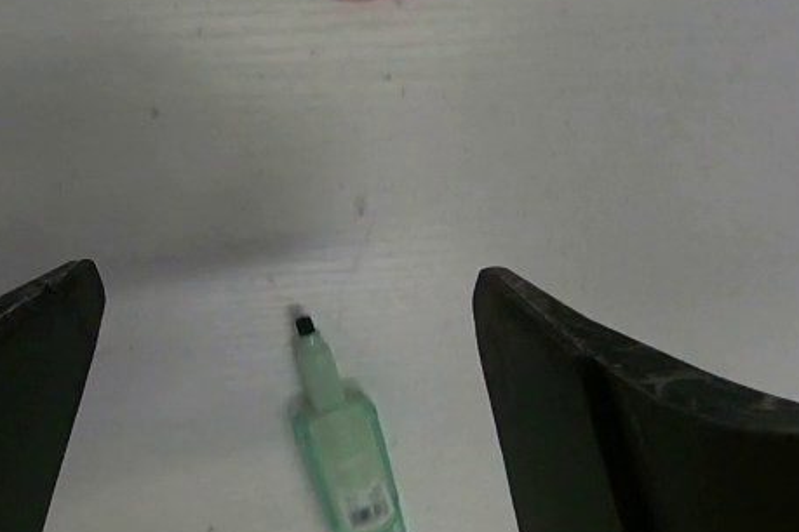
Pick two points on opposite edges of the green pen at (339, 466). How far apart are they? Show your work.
Real span: about 2.6 cm
Opposite edges: (312, 474), (387, 453)
Span in the image = sqrt((387 - 312)^2 + (474 - 453)^2) = 78 px
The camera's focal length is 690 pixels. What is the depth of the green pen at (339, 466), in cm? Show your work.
Depth = focal length * real span / span in the image = 690 * 2.6 / 78 = 23.0 cm
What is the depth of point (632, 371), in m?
0.087
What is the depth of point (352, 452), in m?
0.219
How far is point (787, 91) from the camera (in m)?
0.247
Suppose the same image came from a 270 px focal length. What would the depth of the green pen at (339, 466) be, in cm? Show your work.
Depth = focal length * real span / span in the image = 270 * 2.6 / 78 = 9.0 cm
